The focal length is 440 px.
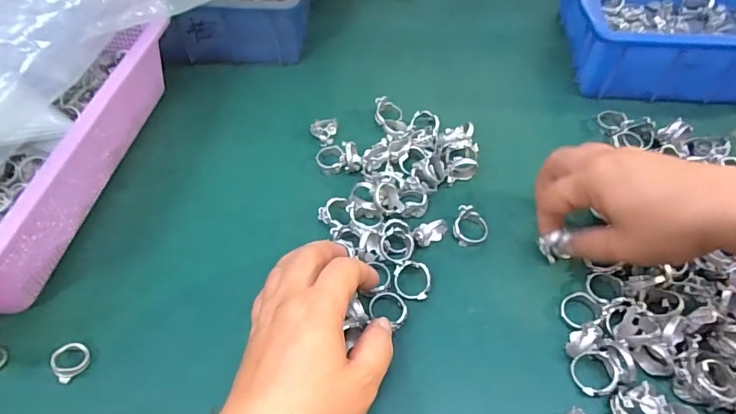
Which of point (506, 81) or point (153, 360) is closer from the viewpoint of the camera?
point (153, 360)

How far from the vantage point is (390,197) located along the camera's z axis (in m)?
0.35

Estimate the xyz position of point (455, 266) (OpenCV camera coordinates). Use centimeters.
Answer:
(6.4, 4.4, 32.5)

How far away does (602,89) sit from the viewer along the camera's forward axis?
412mm

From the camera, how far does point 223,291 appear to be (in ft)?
1.05

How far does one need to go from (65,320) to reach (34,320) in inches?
0.82

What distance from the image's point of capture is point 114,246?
339 mm

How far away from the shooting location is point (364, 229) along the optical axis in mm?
323

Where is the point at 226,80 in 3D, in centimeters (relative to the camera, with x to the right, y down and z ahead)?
(-14.2, -12.7, 44.8)

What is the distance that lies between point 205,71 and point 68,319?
26.8cm

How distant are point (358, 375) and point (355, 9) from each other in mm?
441

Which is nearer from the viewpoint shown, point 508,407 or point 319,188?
point 508,407

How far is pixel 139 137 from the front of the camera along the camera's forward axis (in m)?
0.40

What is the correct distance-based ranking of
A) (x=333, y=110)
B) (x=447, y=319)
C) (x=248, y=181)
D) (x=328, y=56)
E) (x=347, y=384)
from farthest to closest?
(x=328, y=56), (x=333, y=110), (x=248, y=181), (x=447, y=319), (x=347, y=384)

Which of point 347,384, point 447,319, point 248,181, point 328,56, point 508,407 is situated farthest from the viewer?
point 328,56

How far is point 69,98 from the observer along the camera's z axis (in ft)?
1.32

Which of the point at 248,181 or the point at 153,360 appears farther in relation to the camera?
the point at 248,181

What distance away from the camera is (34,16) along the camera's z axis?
292 mm

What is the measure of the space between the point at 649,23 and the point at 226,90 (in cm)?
44.6

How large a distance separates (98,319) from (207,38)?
0.925ft

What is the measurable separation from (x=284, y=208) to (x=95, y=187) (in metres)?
0.15

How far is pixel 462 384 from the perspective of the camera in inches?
10.96

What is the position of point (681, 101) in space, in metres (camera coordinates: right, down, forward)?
(0.290, -0.098, 0.412)
